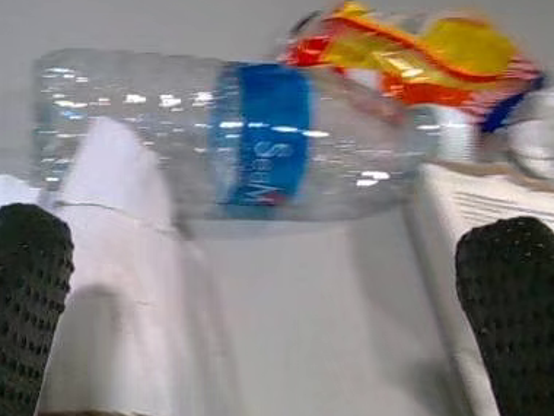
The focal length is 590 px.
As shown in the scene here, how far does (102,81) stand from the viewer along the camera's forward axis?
0.619 ft

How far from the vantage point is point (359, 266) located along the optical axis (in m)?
0.211

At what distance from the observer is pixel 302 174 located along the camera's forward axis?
0.205 meters

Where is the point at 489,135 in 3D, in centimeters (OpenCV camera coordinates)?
(9.7, -3.4, 28.1)

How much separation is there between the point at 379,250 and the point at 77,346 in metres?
0.125

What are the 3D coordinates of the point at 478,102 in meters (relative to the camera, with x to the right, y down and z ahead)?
(0.092, -0.048, 0.277)

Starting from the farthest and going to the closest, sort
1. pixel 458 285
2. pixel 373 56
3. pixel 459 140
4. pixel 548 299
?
pixel 373 56 → pixel 459 140 → pixel 458 285 → pixel 548 299

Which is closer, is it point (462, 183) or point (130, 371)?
point (130, 371)

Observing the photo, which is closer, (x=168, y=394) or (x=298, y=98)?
(x=168, y=394)

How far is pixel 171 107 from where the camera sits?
19.2cm

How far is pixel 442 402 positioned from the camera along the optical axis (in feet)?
0.571

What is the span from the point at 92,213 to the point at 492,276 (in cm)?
9.8

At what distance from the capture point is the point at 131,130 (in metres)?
0.178

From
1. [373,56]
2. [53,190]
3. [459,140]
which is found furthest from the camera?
[373,56]

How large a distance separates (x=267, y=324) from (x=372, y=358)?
0.107ft

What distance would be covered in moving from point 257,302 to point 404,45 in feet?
0.613

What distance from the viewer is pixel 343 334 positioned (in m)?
0.185

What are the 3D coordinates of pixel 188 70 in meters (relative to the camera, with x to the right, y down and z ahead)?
(-0.031, -0.048, 0.203)

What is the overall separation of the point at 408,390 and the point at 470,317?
0.260 feet

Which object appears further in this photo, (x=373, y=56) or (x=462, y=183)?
(x=373, y=56)

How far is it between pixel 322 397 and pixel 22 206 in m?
0.106

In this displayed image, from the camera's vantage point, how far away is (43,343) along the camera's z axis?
86 millimetres

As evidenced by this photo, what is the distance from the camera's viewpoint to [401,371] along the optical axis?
0.180 meters
